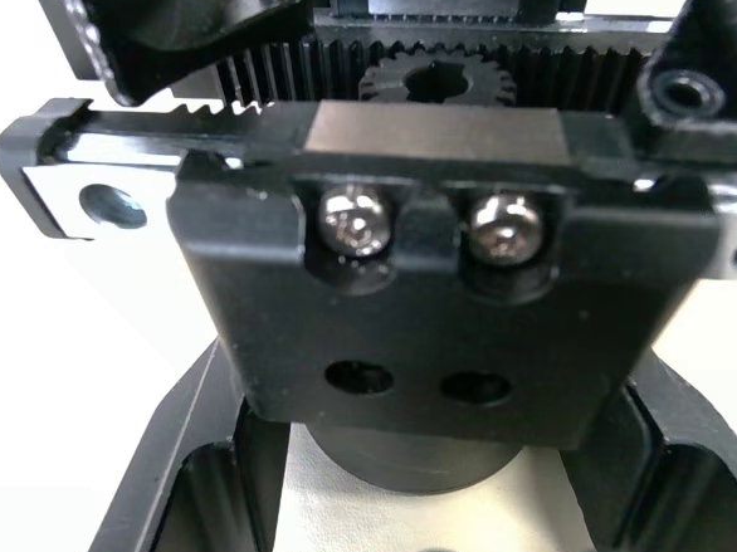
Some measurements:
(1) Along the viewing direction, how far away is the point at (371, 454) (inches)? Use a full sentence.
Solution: Along the camera's viewing axis, the point at (371, 454) is 2.9in out.
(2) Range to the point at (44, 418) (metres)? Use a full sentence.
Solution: Relative to the camera, the point at (44, 418) sits at a depth of 0.098m.
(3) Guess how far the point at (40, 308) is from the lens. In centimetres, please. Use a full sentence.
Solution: The point at (40, 308) sits 11.5cm from the camera.
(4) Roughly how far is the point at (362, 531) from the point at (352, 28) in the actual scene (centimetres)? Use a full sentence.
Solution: The point at (352, 28) lies at a distance from the point at (362, 531) of about 7.6cm.
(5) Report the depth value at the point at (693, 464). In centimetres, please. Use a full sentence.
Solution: Relative to the camera, the point at (693, 464) sits at a depth of 5.8cm.
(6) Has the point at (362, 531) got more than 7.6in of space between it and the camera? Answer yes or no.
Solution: No
